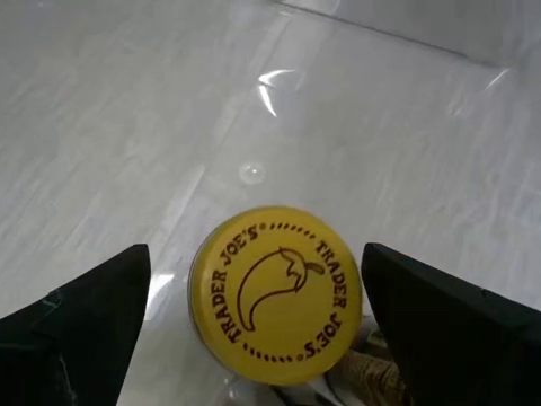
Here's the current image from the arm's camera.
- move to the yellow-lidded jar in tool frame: 2 mm right, 3 mm down and 11 mm back
